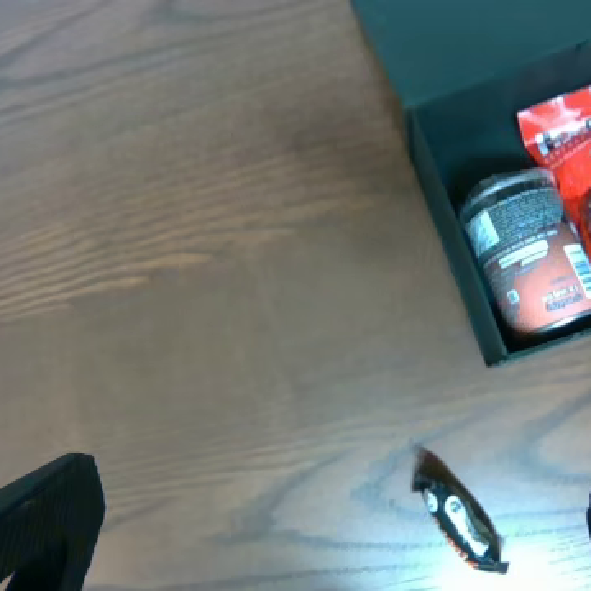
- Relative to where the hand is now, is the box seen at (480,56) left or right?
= right
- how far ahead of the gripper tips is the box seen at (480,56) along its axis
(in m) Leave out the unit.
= 0.328
